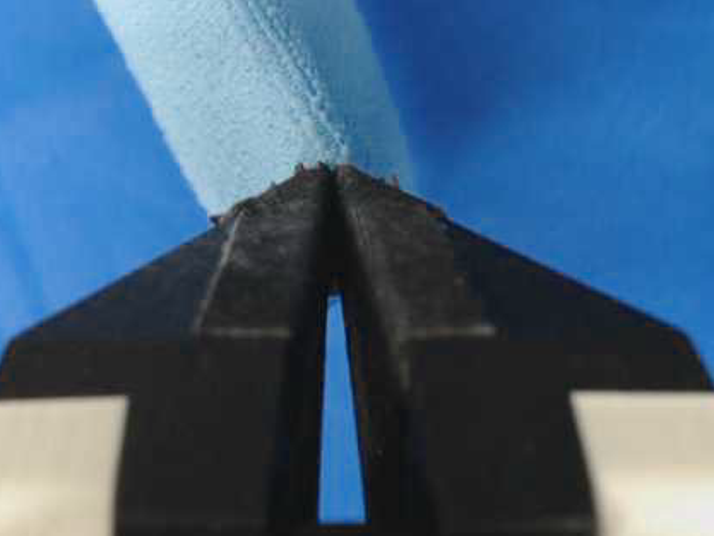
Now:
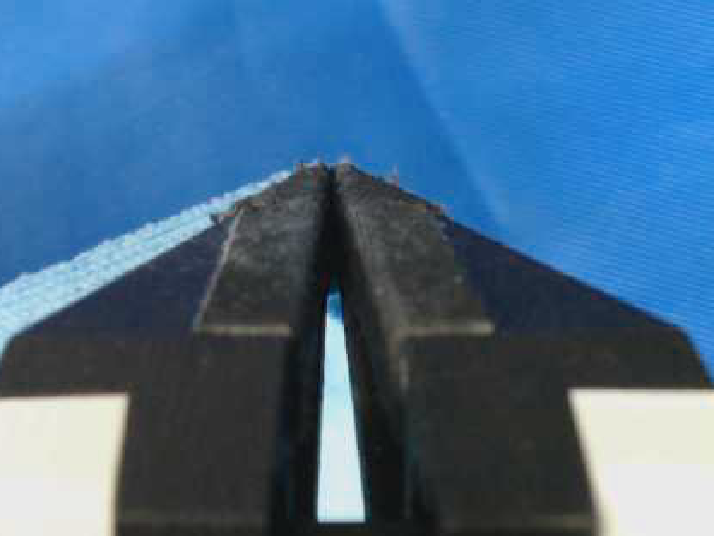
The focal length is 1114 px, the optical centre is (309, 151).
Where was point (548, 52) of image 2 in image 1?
out of view
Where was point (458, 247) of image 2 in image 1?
on the gripper
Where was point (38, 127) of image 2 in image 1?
out of view
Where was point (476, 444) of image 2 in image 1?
on the gripper
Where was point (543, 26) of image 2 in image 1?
out of view
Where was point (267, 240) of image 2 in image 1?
on the gripper
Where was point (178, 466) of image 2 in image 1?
on the gripper
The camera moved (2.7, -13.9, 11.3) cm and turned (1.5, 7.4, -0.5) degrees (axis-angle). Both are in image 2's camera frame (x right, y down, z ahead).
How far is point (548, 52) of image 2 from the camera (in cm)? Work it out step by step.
Same point in image 1: out of view, so can't triangulate
Estimated depth ≈ 24.7 cm
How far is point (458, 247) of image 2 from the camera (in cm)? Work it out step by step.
Same point in image 1: it moves with the camera, so can't triangulate
Estimated depth ≈ 10.8 cm
